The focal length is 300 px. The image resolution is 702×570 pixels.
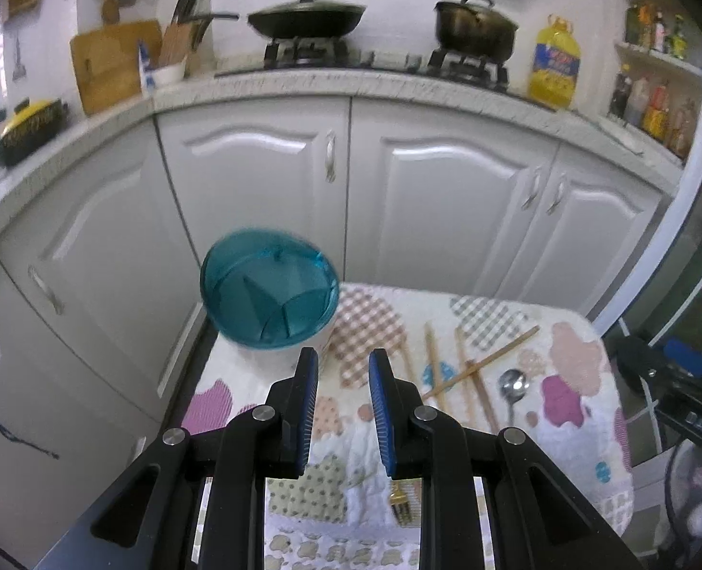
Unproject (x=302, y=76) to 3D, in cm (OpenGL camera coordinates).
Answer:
(-8.2, 37.1, -42.5)

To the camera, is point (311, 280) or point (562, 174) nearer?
point (311, 280)

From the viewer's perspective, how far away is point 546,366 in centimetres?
33.4

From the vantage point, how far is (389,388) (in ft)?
0.303

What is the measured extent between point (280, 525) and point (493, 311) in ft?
1.255

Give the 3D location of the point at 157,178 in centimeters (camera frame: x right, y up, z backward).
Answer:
(-46.4, 26.0, -57.1)

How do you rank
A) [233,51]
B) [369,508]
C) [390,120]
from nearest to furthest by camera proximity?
[369,508] → [390,120] → [233,51]

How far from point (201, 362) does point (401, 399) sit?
0.920 metres

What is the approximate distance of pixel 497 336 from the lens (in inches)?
14.51

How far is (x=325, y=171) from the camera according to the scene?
0.588 metres

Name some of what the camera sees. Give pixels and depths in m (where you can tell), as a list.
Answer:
- wok (307, 15)
- yellow oil bottle (554, 65)
- pot (475, 23)
- metal spoon (513, 386): 0.306 m
- quilted patchwork cloth (580, 349): 0.351 m
- utensil holder (268, 296): 0.297 m

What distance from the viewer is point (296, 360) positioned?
0.247 meters

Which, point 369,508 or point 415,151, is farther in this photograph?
point 415,151

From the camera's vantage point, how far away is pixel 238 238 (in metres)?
0.268

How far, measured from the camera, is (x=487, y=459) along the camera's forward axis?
0.064 metres

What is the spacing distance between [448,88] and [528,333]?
16.77 inches

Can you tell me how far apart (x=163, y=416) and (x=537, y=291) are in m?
1.169

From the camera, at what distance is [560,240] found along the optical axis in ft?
2.082
